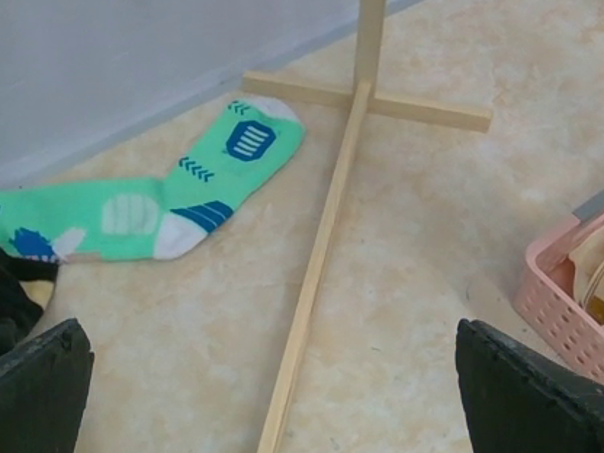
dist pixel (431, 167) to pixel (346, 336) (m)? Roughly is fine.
approx 0.21 meters
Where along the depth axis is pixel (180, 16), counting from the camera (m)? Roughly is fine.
Estimated at 0.66 meters.
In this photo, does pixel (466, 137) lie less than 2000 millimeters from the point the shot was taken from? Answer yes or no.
yes
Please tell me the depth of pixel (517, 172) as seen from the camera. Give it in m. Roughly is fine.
I'd say 0.65 meters.
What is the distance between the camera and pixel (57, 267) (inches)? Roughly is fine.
23 inches or so.
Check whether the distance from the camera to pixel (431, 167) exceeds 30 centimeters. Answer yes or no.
yes
